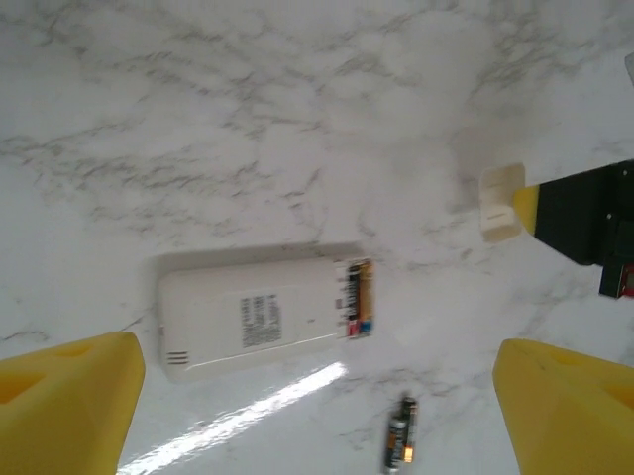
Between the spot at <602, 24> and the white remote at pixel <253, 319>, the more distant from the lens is the spot at <602, 24>.
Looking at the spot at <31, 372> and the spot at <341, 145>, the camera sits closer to the spot at <31, 372>.
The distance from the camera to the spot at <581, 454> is 7 centimeters.
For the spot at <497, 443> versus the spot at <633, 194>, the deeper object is the spot at <497, 443>.
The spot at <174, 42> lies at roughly 19 centimeters from the camera.
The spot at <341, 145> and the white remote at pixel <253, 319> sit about 12 centimeters from each other.
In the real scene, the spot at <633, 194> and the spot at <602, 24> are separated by 29 centimeters, point to point.
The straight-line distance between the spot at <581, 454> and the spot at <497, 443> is 33 centimeters.
